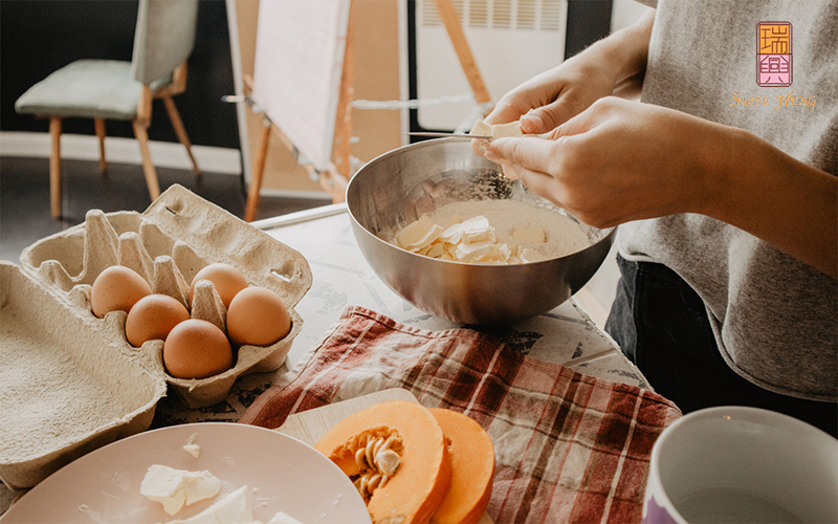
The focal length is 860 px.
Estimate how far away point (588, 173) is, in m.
0.540
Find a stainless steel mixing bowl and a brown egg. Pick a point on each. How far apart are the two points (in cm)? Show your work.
Stainless steel mixing bowl: at (456, 281), depth ≈ 60.1 cm
Brown egg: at (196, 350), depth ≈ 57.1 cm
Gap in the image plane ≈ 18.0 cm
Depth gap = 60.1 − 57.1 = 3.0 cm
Distance = √(gap in the image plane² + depth gap²) = √(18.0² + 3.0²) = 18.2 cm
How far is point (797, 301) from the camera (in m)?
0.593
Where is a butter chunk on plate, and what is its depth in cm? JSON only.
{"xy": [178, 486], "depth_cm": 50.3}
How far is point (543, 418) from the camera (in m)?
0.578
